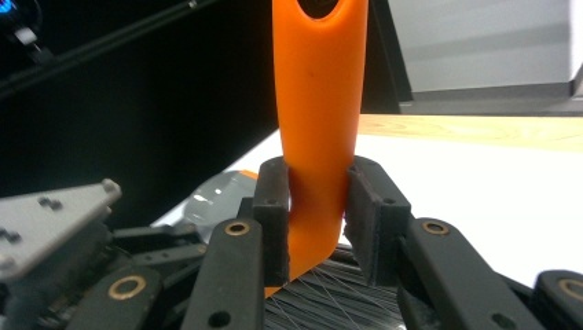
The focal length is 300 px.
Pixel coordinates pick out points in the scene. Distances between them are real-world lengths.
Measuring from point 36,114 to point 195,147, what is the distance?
32.0 centimetres

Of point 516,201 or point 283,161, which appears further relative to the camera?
point 516,201

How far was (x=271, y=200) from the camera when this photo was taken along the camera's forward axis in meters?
0.077

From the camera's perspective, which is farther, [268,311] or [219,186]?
[219,186]

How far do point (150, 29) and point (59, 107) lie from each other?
255mm

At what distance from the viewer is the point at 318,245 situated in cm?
10.6

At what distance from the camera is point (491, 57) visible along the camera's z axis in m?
1.400

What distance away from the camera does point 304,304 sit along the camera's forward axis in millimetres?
292

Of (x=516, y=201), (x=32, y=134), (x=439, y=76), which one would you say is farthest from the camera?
(x=439, y=76)

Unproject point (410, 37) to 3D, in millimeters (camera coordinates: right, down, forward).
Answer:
(640, -680, 1593)

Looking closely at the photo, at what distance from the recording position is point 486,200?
0.975 feet

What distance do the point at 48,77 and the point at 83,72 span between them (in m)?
0.059

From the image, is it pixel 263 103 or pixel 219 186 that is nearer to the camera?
pixel 219 186

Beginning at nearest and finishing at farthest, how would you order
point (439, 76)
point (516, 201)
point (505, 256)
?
point (505, 256) → point (516, 201) → point (439, 76)

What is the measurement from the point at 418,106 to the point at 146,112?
1.531 m

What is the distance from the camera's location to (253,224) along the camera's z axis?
0.072 metres

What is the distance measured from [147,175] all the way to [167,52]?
293 millimetres

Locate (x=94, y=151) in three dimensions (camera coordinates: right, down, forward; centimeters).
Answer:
(-42.1, -2.7, 63.6)

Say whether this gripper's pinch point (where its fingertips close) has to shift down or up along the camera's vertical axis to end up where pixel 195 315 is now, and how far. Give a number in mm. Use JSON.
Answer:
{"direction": "down", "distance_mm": 17}

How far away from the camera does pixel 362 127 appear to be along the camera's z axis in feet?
1.891

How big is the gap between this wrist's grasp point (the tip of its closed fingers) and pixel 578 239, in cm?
24.8

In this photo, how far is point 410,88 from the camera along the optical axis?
5.803 feet

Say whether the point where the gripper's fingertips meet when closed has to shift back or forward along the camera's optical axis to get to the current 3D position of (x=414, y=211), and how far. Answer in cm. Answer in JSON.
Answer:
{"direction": "forward", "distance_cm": 21.5}

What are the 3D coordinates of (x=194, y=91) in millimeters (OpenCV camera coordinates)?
(-243, -184, 752)

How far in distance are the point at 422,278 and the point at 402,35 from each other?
1.805 metres

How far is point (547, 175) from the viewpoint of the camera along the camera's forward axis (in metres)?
0.289

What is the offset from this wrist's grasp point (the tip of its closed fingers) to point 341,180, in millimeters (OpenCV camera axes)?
(7, -1, -18)
